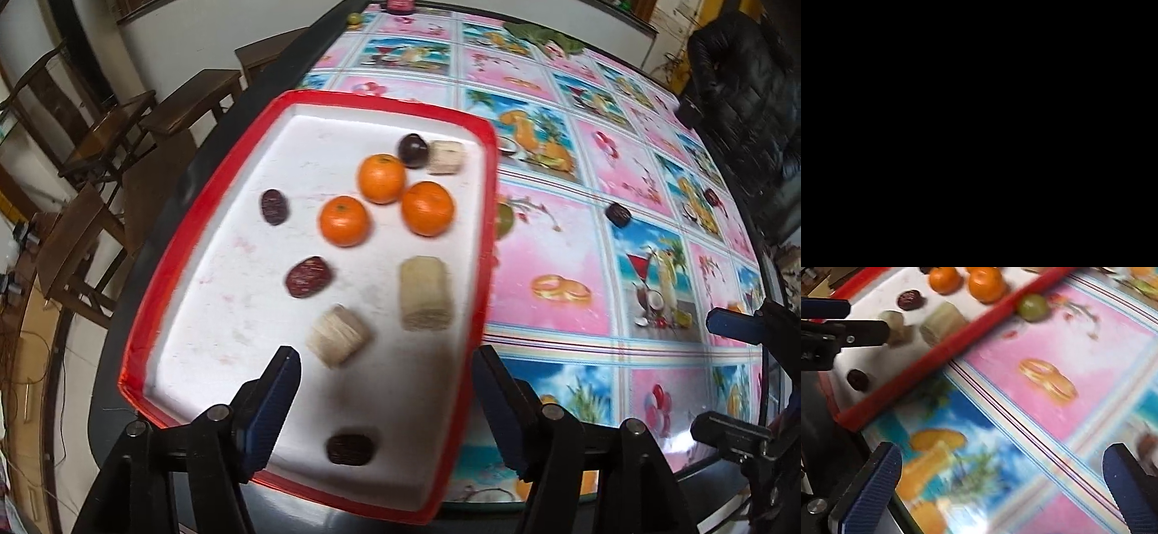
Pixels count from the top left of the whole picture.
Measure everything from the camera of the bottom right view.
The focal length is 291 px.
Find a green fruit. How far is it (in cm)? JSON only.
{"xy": [1033, 307], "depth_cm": 25.0}
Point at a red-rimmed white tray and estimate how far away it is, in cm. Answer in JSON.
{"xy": [946, 345], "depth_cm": 23.3}
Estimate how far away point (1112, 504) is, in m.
0.161
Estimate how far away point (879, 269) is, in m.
0.353
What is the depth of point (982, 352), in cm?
25.6
